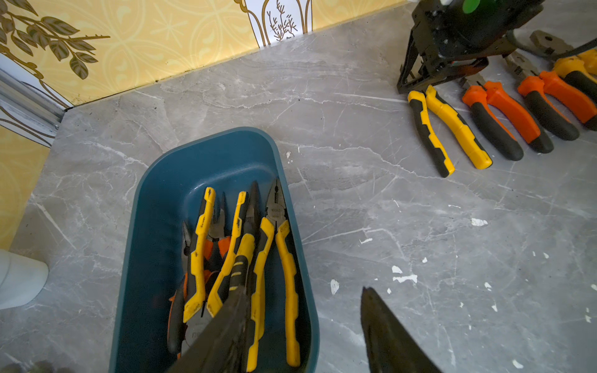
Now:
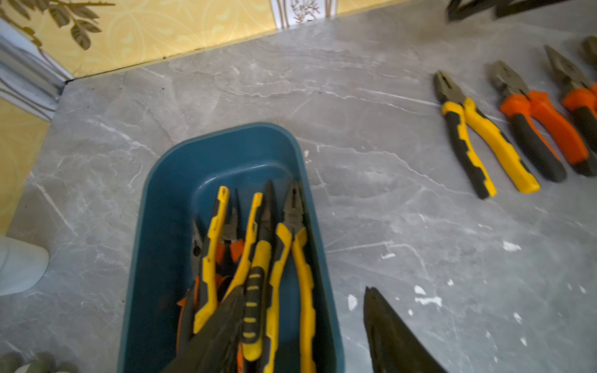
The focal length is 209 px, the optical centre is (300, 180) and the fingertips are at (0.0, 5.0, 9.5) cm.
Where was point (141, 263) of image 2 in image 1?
[133, 260]
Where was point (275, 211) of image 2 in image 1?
[259, 208]
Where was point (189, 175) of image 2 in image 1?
[179, 181]
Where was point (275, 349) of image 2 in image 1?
[260, 331]
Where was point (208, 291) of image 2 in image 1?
[196, 283]
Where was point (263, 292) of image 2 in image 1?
[247, 279]
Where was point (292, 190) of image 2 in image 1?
[274, 187]
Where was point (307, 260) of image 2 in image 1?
[289, 249]
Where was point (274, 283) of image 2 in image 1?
[258, 271]
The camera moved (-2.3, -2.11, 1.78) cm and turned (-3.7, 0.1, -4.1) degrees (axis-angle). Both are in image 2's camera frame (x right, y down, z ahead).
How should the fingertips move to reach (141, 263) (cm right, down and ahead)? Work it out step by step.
In image 1: (133, 260)
Lens distortion: small
Without the rotation = (133, 260) rotated by (3.7, -0.1, 4.1) degrees = (131, 233)
Parallax in y = 233 − 263 = -30 px
Pixels from centre = 233 − 180 = 53 px
Depth = (focal length × move down − pixels from centre × move ahead) ÷ parallax = (209 × (-2.11) − 53 × 1.78) ÷ (-30) = (-440.99 − 94.34) ÷ (-30) = -535.33 ÷ (-30) = 17.8 cm
Right of the camera ≈ -13.6 cm
Down from the camera ≈ 6.6 cm
From the fingertips = (right, down, depth) − fingertips = (-13.6, 6.6, 17.8) − (0.0, 5.0, 9.5) = (-13.6, 1.6, 8.3) cm
If I closed now, would that point be between the fingertips? no
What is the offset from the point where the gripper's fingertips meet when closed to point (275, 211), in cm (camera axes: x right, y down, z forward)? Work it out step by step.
In image 1: (259, 208)
Lens distortion: small
Without the rotation = (259, 208) rotated by (3.7, -0.1, 4.1) degrees = (257, 191)
Parallax in y = 191 − 211 = -20 px
Pixels from centre = 191 − 180 = 11 px
Depth = (focal length × move down − pixels from centre × move ahead) ÷ parallax = (209 × (-2.11) − 11 × 1.78) ÷ (-20) = (-440.99 − 19.58) ÷ (-20) = -460.57 ÷ (-20) = 23.0 cm
Right of the camera = (x − centre x) × depth ÷ focal length = (275 − 300) × 23.0 ÷ 209 = -2.8 cm
Down from the camera = (y − centre y) × depth ÷ focal length = (211 − 180) × 23.0 ÷ 209 = 3.4 cm
From the fingertips = (right, down, depth) − fingertips = (-2.8, 3.4, 23.0) − (0.0, 5.0, 9.5) = (-2.8, -1.6, 13.5) cm
If I closed now, would that point be between the fingertips? no
